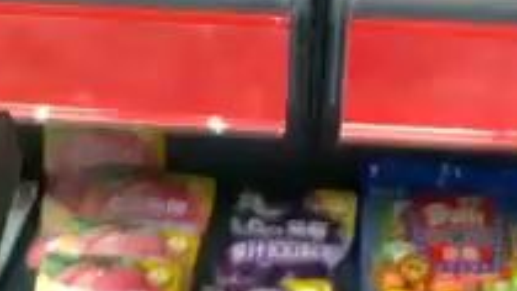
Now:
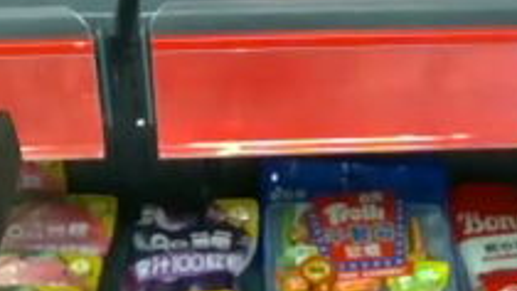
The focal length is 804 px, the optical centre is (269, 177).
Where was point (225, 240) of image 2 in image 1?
[321, 230]
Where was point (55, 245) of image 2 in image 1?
[155, 220]
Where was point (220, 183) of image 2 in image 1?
[321, 174]
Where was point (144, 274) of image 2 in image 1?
[240, 257]
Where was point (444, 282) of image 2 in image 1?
out of view
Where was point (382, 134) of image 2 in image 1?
out of view
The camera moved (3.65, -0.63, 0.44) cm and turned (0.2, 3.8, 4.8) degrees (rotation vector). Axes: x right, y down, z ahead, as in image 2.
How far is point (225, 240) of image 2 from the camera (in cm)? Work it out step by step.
Same point in image 1: (321, 230)
Lens distortion: small
Without the rotation = (321, 230) rotated by (-0.2, -3.8, -4.8) degrees = (272, 230)
Parallax in x = 272 - 225 = 47 px
Pixels from centre = 272 - 269 = 3 px
Depth = (focal length * move right - pixels from centre * move ahead) / parallax = (804 * 3.65 - 3 * 0.44) / 47 = (2934.6 - 1.32) / 47 = 2933.28 / 47 = 62.4 cm
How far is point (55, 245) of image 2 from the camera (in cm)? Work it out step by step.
Same point in image 1: (155, 220)
Lens distortion: small
Without the rotation = (155, 220) rotated by (-0.2, -3.8, -4.8) degrees = (104, 235)
Parallax in x = 104 - 55 = 49 px
Pixels from centre = 104 - 269 = -165 px
Depth = (focal length * move right - pixels from centre * move ahead) / parallax = (804 * 3.65 - (-165) * 0.44) / 49 = (2934.6 - (-72.6)) / 49 = 3007.2 / 49 = 61.4 cm
